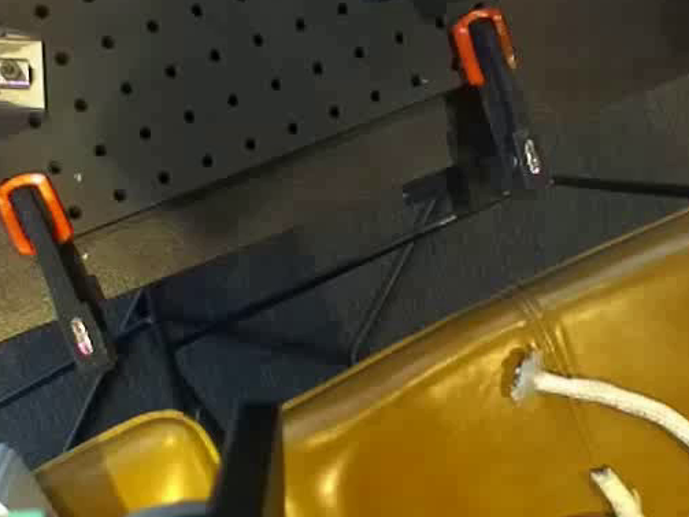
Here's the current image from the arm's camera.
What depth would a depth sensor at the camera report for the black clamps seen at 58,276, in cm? 51.9
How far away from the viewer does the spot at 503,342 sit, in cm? 64.6
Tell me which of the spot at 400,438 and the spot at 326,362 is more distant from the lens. spot at 326,362
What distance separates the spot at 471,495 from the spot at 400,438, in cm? 6.1
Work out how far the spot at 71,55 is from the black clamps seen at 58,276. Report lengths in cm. 11.6
